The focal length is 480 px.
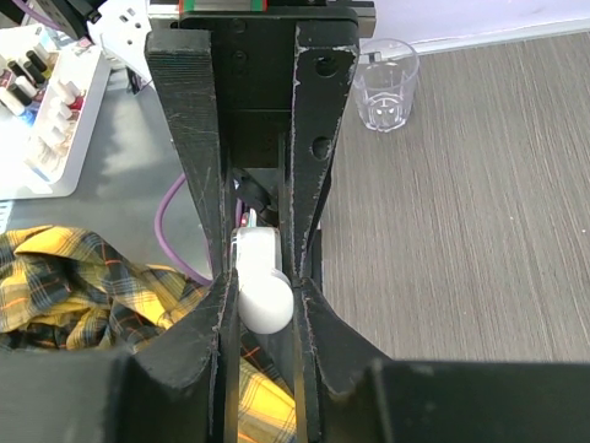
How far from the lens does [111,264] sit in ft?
1.620

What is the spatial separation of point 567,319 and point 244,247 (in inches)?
16.78

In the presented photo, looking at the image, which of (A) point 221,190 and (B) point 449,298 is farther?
(B) point 449,298

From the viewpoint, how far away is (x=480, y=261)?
0.531 metres

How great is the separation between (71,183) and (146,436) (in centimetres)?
71.3

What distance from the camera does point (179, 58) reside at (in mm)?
155

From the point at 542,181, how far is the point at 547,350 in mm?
197

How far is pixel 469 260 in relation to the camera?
533 millimetres

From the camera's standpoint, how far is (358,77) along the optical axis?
62.8 centimetres

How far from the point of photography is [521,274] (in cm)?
51.6

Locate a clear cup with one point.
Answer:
(385, 84)

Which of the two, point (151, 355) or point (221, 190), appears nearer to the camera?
point (151, 355)

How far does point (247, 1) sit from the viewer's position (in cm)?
16.2

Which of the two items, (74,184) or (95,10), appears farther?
(74,184)

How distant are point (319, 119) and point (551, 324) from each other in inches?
16.60

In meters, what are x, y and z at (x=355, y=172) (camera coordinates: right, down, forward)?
(0.076, -0.062, 0.616)

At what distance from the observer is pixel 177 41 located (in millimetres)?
155

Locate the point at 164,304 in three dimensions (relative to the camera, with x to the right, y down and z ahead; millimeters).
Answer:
(-135, 87, 493)
